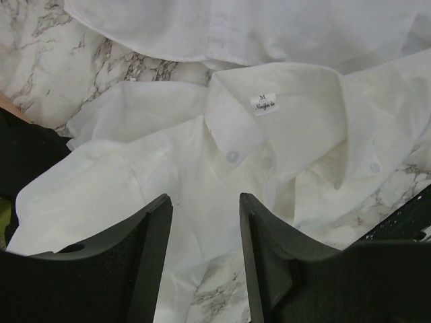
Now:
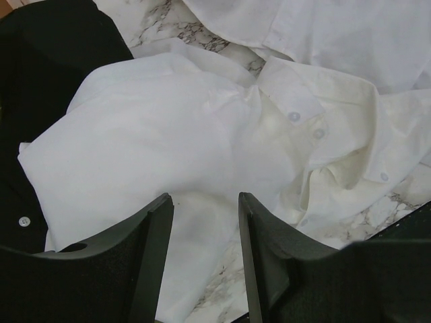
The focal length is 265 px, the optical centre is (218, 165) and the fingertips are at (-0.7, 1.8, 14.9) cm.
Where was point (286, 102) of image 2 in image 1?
[225, 138]
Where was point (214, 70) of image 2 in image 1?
[161, 107]
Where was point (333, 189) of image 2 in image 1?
[323, 187]
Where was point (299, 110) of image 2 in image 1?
[237, 146]
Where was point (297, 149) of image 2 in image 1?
[254, 175]
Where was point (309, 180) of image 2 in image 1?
[294, 185]
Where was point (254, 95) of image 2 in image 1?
[196, 135]
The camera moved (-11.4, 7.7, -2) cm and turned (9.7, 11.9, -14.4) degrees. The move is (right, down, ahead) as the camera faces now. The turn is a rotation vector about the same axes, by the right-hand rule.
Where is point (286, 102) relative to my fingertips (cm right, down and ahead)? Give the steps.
In image 1: (225, 138)
Lens distortion: small
Corrected for the turn = (225, 138) rotated by (-9.7, -11.9, 14.4) degrees = (171, 178)
Disparity in x = 171 - 286 = -115 px
Pixels from centre = 171 - 218 = -47 px
Depth = (focal length * move right - pixels from centre * move ahead) / disparity = (265 * (-11.4) - (-47) * (-2)) / (-115) = (-3021 - 94) / (-115) = -3115 / (-115) = 27.1 cm
Right of the camera = (x - centre x) * depth / focal length = (286 - 218) * 27.1 / 265 = 7.0 cm
Down from the camera = (y - centre y) * depth / focal length = (102 - 165) * 27.1 / 265 = -6.4 cm
Offset = (right, down, depth) - fingertips = (7.0, -6.4, 27.1) - (-0.7, 1.8, 14.9) = (7.7, -8.2, 12.2) cm
Is that point where the fingertips would close? no
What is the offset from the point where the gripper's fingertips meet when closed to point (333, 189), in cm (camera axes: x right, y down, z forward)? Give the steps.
In image 1: (323, 187)
Lens distortion: small
Corrected for the turn = (323, 187) rotated by (-9.7, -11.9, 14.4) degrees = (252, 249)
Disparity in x = 252 - 333 = -81 px
Pixels from centre = 252 - 218 = 34 px
Depth = (focal length * move right - pixels from centre * move ahead) / disparity = (265 * (-11.4) - 34 * (-2)) / (-81) = (-3021 - (-68)) / (-81) = -2953 / (-81) = 36.5 cm
Right of the camera: about 16.0 cm
Down from the camera: about 3.4 cm
Offset = (right, down, depth) - fingertips = (16.0, 3.4, 36.5) - (-0.7, 1.8, 14.9) = (16.7, 1.6, 21.6) cm
Is that point where the fingertips would close? no
